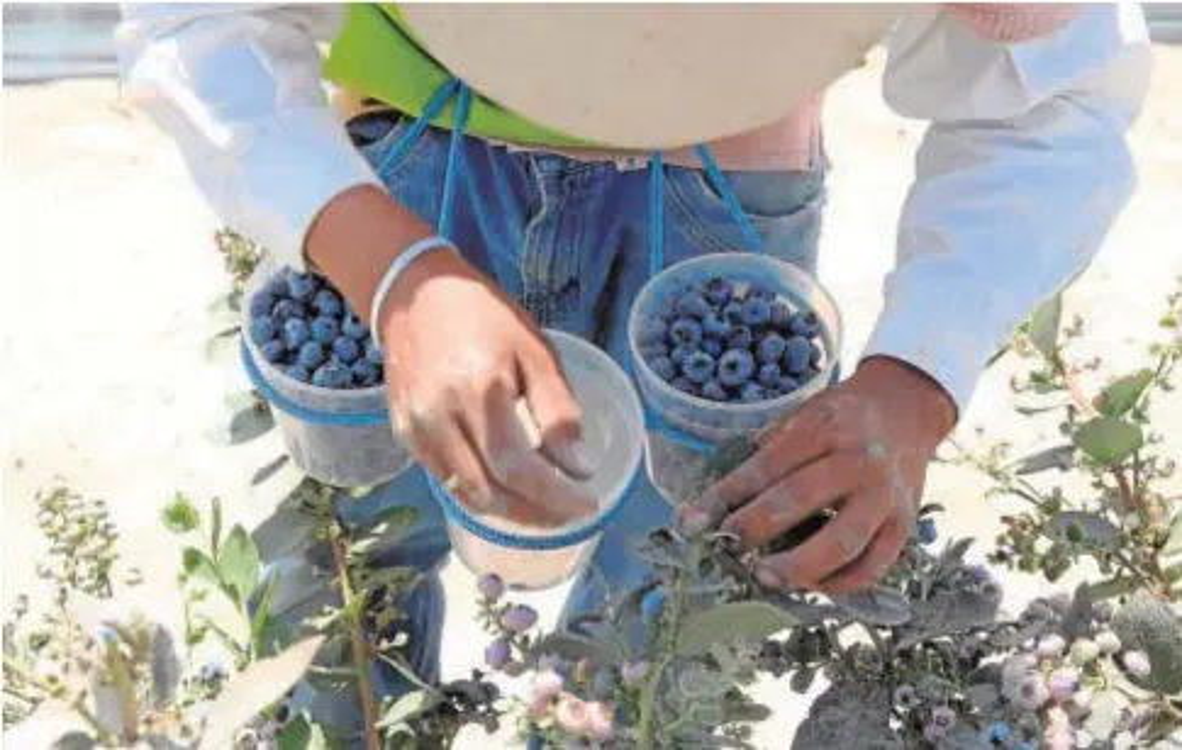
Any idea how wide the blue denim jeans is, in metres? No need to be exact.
0.4
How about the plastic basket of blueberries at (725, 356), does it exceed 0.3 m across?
No
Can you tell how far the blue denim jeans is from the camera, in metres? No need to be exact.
2.0
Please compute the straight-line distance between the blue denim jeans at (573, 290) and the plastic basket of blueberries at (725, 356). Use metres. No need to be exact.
0.2
